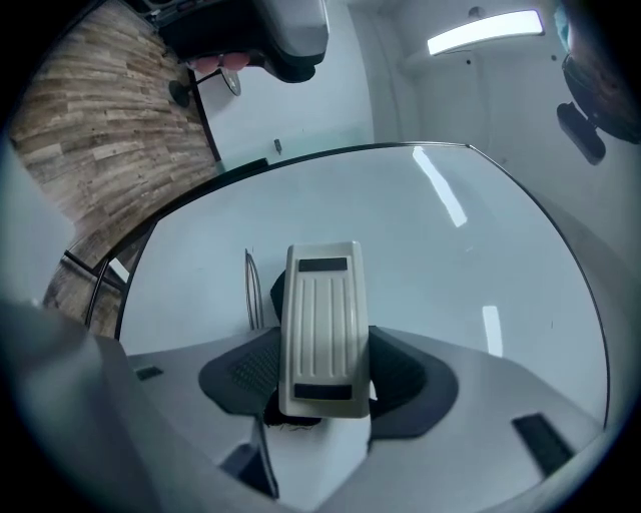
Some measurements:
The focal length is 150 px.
How far away from the viewer does the spot at (450, 226) sit, in millimetres?
144mm
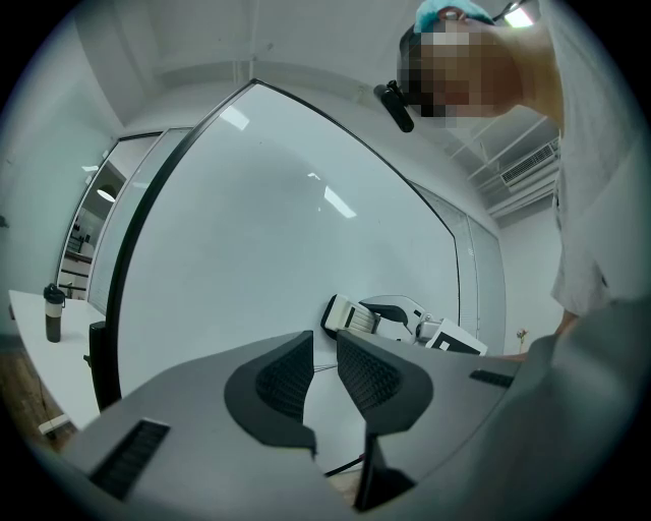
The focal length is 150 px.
How far away from the viewer does the spot at (194, 293) sit, in millimetres?
150mm
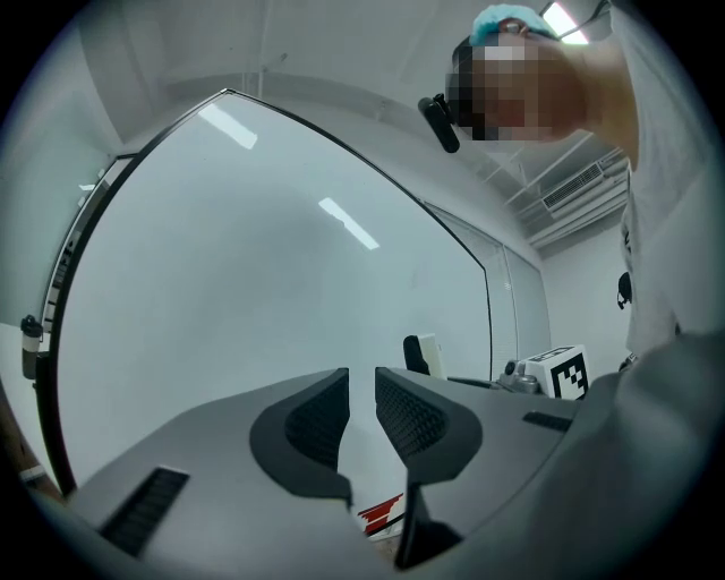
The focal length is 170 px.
How far away from the viewer does the spot at (521, 287) sit, in millimetres?
1435mm
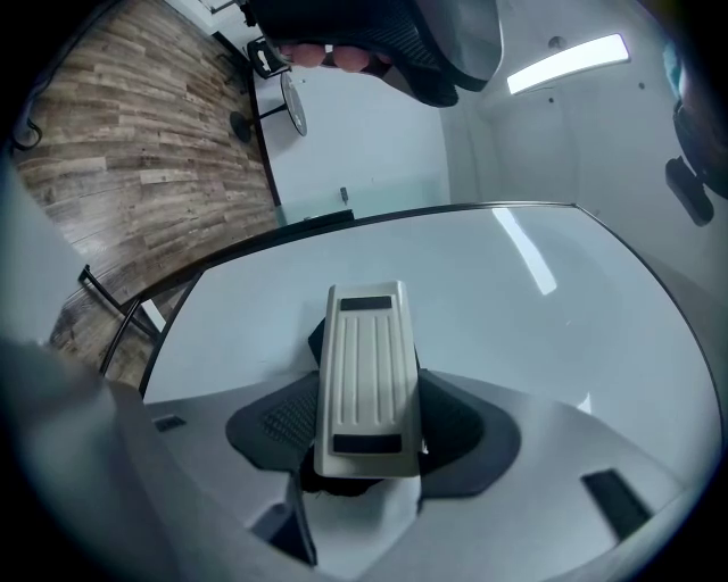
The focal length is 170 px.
How far away from the viewer does the spot at (491, 226) sit, in millimetres?
207mm
